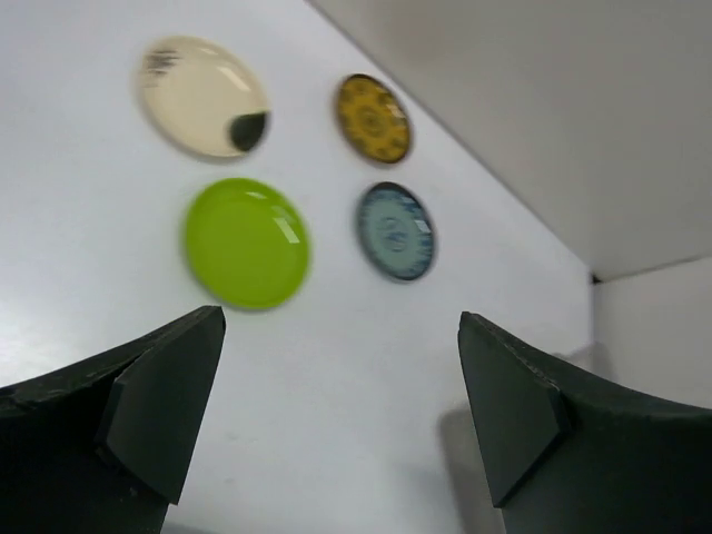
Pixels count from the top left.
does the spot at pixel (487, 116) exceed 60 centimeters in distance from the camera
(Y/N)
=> Y
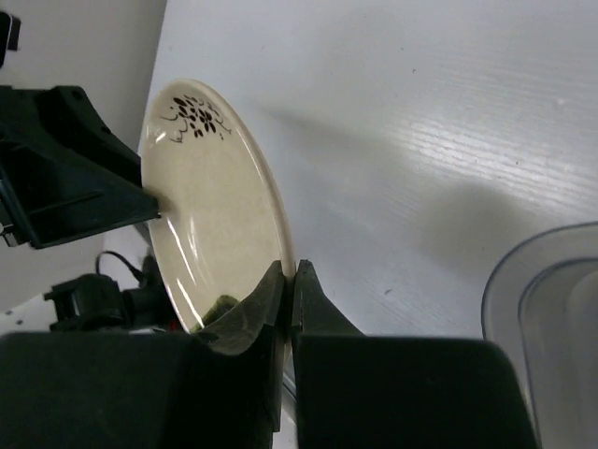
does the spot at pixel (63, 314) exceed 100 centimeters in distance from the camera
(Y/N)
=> N
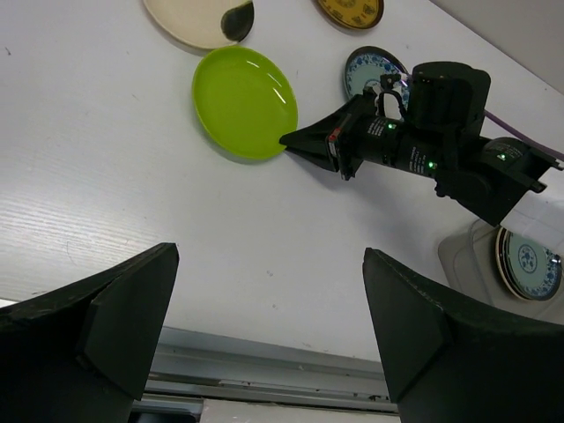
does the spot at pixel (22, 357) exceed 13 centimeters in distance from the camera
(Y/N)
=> N
